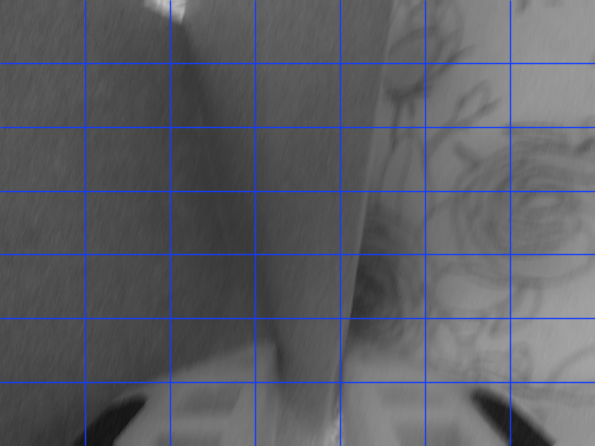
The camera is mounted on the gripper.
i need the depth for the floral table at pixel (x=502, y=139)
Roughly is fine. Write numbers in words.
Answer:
seven centimetres
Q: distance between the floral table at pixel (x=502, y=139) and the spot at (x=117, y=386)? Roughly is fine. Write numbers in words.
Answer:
nine centimetres
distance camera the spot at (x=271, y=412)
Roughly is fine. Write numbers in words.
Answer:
seven centimetres
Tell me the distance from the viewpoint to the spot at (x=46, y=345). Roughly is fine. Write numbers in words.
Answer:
six centimetres
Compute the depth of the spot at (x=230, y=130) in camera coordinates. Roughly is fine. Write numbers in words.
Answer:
nine centimetres
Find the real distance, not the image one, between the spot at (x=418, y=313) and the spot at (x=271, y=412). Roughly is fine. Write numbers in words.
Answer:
four centimetres
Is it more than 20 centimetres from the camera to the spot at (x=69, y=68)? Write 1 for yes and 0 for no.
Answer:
0
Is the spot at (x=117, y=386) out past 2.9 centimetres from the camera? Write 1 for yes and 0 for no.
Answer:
1
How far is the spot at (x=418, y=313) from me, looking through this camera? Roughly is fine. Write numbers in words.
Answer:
eight centimetres
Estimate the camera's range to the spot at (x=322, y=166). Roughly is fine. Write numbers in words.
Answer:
seven centimetres
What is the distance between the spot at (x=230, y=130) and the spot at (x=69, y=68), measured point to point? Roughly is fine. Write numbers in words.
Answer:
four centimetres
